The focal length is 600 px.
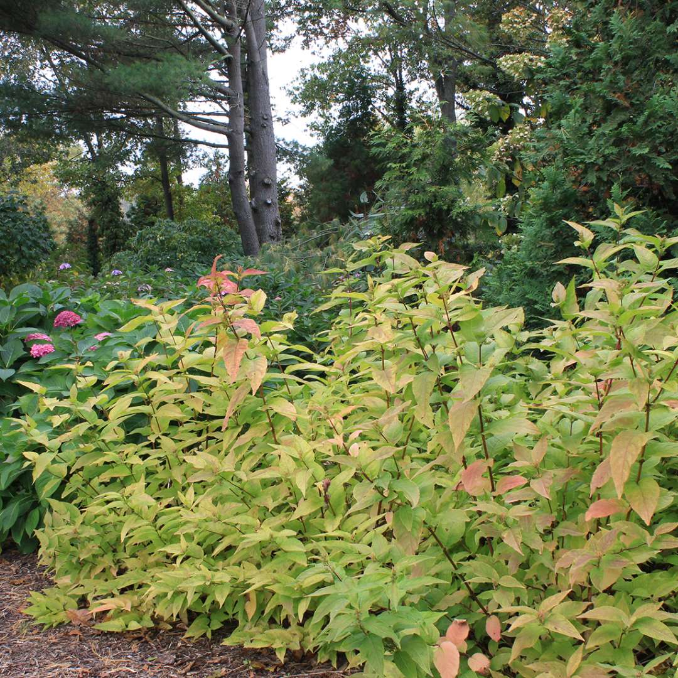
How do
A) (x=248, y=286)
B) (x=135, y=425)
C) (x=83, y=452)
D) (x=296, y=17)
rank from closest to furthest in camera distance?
1. (x=83, y=452)
2. (x=135, y=425)
3. (x=248, y=286)
4. (x=296, y=17)

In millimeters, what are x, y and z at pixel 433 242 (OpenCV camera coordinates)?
(825, -847, 5273)

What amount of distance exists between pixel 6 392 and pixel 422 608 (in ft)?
8.77

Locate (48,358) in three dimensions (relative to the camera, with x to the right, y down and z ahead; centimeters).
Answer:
(-153, 10, 318)

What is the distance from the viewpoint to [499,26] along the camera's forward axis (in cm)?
1661

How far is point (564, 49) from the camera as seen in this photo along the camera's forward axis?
3.41 metres

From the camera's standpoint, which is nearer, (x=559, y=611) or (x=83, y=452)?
(x=559, y=611)

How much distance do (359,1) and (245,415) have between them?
20.2 metres

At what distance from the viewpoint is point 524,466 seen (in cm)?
158

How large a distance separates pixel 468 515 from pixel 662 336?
748 mm

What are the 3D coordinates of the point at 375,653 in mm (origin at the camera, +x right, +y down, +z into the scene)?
(80, 681, 1309)

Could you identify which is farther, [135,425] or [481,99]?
[481,99]

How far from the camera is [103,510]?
82.4 inches

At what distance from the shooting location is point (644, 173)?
298 cm

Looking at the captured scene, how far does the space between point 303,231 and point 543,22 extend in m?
8.17

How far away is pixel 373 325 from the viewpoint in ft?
6.91

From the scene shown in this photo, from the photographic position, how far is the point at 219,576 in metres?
1.85

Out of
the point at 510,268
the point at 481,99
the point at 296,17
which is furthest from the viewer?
the point at 296,17

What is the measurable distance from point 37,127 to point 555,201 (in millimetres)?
11740

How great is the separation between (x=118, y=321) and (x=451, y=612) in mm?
2638

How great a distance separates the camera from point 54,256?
16.0 meters

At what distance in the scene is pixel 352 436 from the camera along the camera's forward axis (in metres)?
1.65
